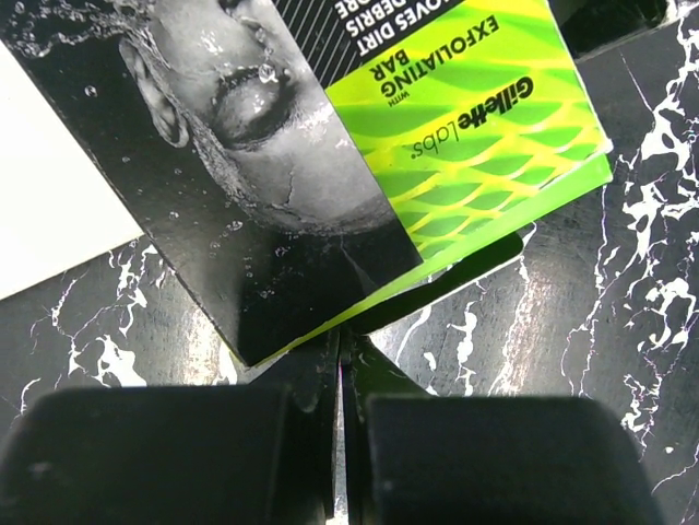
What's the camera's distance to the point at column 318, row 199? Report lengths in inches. Maybe 3.4 in.
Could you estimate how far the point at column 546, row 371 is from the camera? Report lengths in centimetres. 23.9 cm or so.
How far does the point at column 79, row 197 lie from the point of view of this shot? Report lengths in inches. That's 5.4 in.
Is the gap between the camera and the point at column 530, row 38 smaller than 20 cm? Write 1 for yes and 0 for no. 1
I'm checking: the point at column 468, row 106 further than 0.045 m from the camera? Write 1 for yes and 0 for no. 1
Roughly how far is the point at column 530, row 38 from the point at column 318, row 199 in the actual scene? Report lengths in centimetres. That's roughly 5.3 cm.
